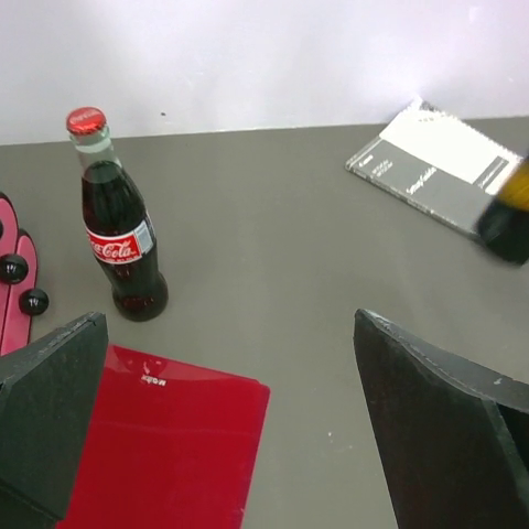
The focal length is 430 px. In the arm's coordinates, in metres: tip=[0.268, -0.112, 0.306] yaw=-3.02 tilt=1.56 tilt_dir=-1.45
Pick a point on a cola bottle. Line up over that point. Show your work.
Cola bottle: pixel (119, 236)
Going straight down, the gripper lands at: (228, 498)
Offset right in the picture ≈ -0.094 m
Offset up in the picture ≈ 0.172 m
Picture right, in the arm's axes = (cos(yaw), sin(yaw)) = (cos(-3.02), sin(-3.02)) = (-0.993, -0.121)
Picture up, in the arm's axes = (-sin(yaw), cos(yaw)) = (0.121, -0.993)
Move = offset right * picture right + offset up * picture up = -0.094 * (-0.993, -0.121) + 0.172 * (0.121, -0.993) = (0.114, -0.159) m
Goal = tip + move = (0.268, -0.112) + (0.114, -0.159) = (0.382, -0.271) m
Length of the move = sqrt(0.114^2 + (-0.159)^2) = 0.196 m
Lined up before the move (within 0.02 m)? 0.196 >= 0.02, so no
